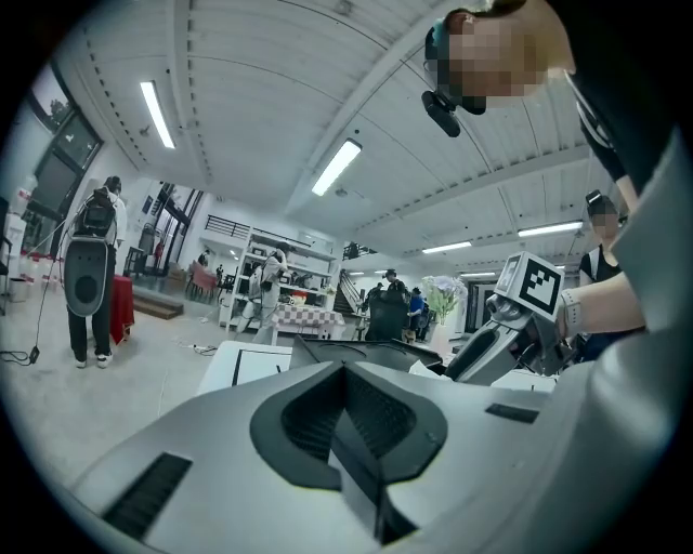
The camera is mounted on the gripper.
farther target (pixel (197, 236), pixel (209, 334)): pixel (197, 236)
which nearer pixel (264, 350) vs pixel (334, 128): pixel (264, 350)
proximity winner pixel (382, 160) vs pixel (402, 247): pixel (382, 160)
pixel (208, 330) depth estimate: 221 cm
straight-line distance pixel (209, 334) to pixel (197, 236): 438 cm
